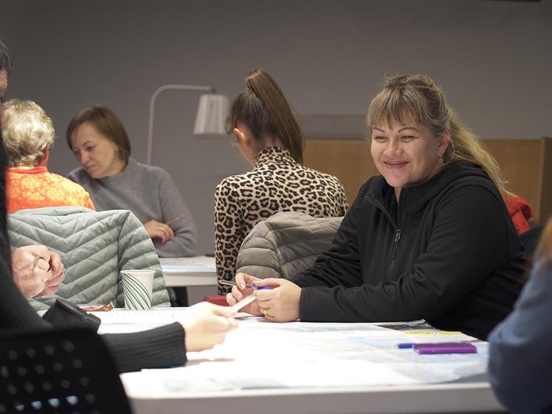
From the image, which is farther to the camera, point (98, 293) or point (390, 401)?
point (98, 293)

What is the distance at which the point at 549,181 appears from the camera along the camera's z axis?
1127cm

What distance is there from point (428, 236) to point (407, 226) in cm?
21

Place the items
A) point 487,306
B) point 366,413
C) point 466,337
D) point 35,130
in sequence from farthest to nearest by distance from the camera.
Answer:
point 35,130
point 487,306
point 466,337
point 366,413

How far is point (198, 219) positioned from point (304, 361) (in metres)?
10.4

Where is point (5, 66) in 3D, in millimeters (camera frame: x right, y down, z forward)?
(-662, -345, 3608)

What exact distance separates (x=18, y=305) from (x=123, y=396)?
1.12 ft

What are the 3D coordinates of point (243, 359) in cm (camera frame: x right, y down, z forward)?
(-6, 27, 259)

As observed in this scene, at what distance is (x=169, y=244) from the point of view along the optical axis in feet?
24.8

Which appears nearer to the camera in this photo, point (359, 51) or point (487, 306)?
point (487, 306)

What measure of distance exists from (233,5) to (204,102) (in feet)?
8.02

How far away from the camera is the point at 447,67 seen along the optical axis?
13.1 metres

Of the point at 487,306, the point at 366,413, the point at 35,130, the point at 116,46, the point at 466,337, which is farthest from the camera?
the point at 116,46

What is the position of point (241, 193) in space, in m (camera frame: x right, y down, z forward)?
(-0.12, -0.05, 5.15)

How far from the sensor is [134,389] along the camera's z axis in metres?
2.17

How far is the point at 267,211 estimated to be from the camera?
5.15 m

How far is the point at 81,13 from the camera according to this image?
1247cm

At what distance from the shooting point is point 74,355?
1.81 m

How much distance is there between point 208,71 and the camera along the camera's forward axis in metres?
12.8

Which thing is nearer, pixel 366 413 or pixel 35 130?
pixel 366 413

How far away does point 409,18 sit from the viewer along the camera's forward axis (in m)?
13.1

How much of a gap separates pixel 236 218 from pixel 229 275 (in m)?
0.24

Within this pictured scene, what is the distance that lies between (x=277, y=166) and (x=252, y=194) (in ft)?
0.71
